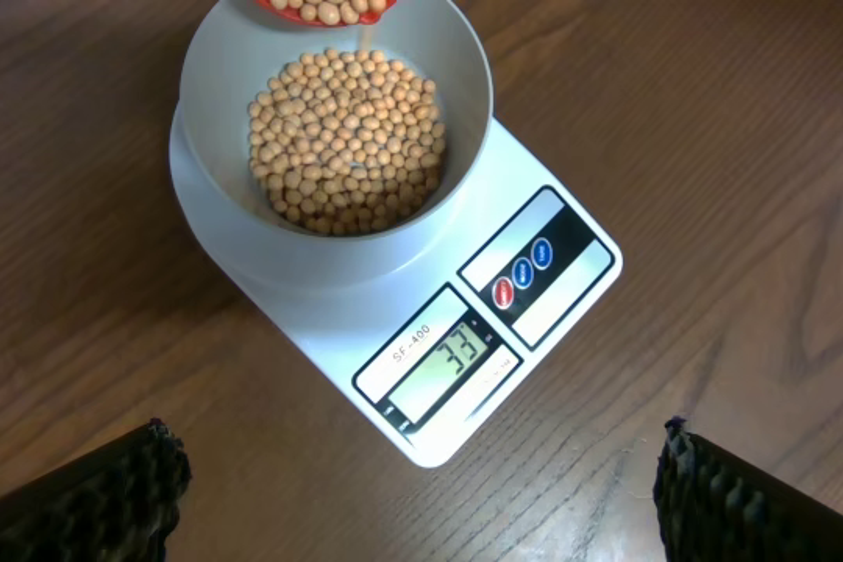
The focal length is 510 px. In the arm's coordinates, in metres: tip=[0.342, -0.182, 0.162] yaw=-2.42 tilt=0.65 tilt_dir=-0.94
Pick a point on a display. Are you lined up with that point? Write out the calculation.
Display: pixel (458, 352)
Where the gripper would land if lowered straight down: (400, 410)
Offset right in the image ≈ 0.027 m
Offset up in the image ≈ 0.028 m
Image right, in the arm's axes = (cos(yaw), sin(yaw)) = (cos(-2.42), sin(-2.42)) = (-0.751, -0.661)
Image up, in the arm's axes = (-sin(yaw), cos(yaw)) = (0.661, -0.751)
Move = offset right * image right + offset up * image up = 0.027 * (-0.751, -0.661) + 0.028 * (0.661, -0.751) = (-0.002, -0.039) m
Target = tip + move = (0.342, -0.182) + (-0.002, -0.039) = (0.340, -0.221) m
Distance to move = sqrt((-0.002)^2 + (-0.039)^2) = 0.039 m
Lined up (within 0.02 m)? 0.039 >= 0.02, so no
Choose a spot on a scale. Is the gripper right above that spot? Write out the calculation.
Scale: pixel (426, 309)
Where the gripper would land if lowered straight down: (400, 410)
Offset right in the image ≈ 0.012 m
Offset up in the image ≈ 0.048 m
Image right, in the arm's axes = (cos(yaw), sin(yaw)) = (cos(-2.42), sin(-2.42)) = (-0.751, -0.661)
Image up, in the arm's axes = (-sin(yaw), cos(yaw)) = (0.661, -0.751)
Move = offset right * image right + offset up * image up = 0.012 * (-0.751, -0.661) + 0.048 * (0.661, -0.751) = (0.023, -0.044) m
Target = tip + move = (0.342, -0.182) + (0.023, -0.044) = (0.365, -0.226) m
Distance to move = sqrt(0.023^2 + (-0.044)^2) = 0.050 m
Lined up (within 0.02 m)? 0.050 >= 0.02, so no
